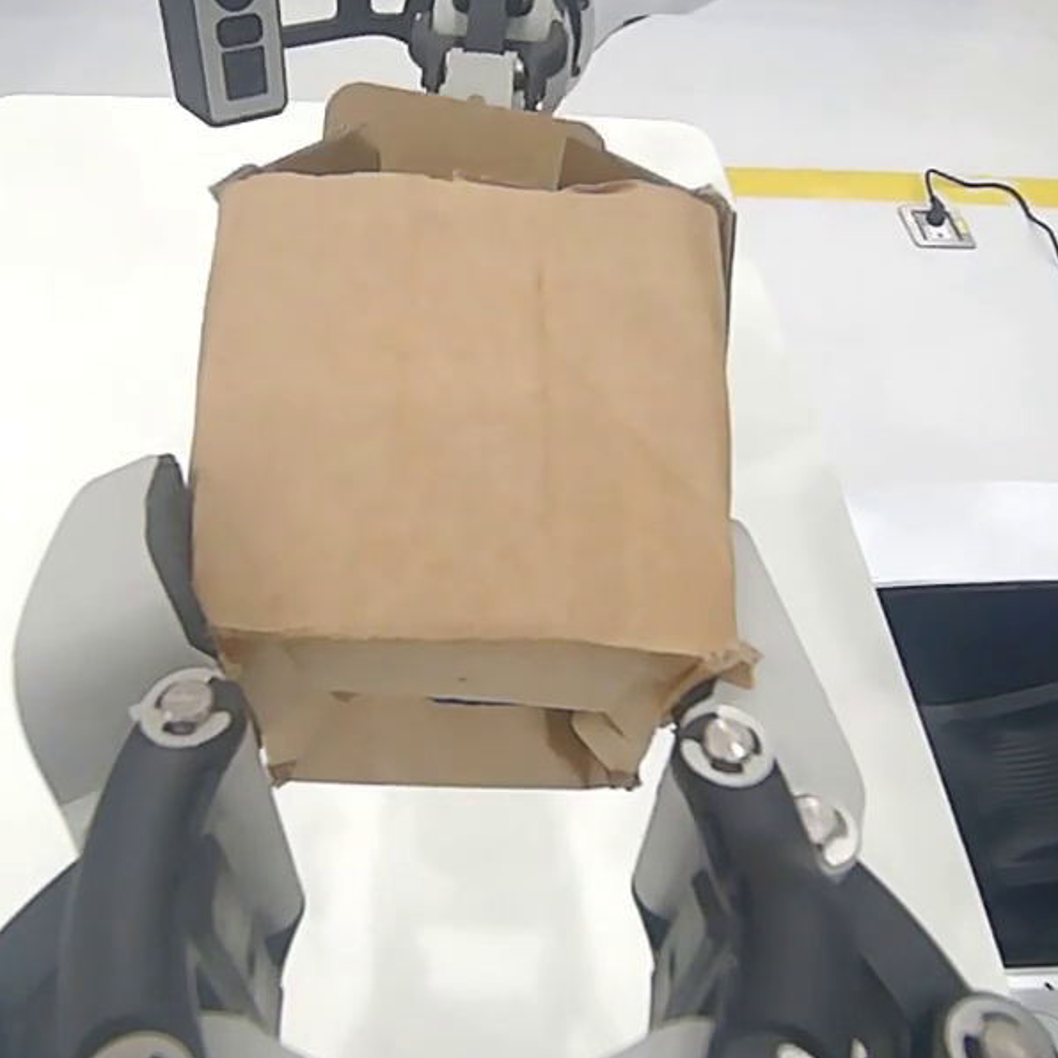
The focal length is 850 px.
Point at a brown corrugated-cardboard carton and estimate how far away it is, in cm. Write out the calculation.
Location: (458, 402)
Edge pixels: (196, 435), (728, 435)
Size in the image = 728 - 196 = 532 px
Actual size ≈ 7.2 cm
Depth = focal length * actual size / size in the image = 850 * 7.2 / 532 = 11.5 cm
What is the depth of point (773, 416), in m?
0.518
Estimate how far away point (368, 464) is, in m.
0.112
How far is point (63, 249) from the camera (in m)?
0.569
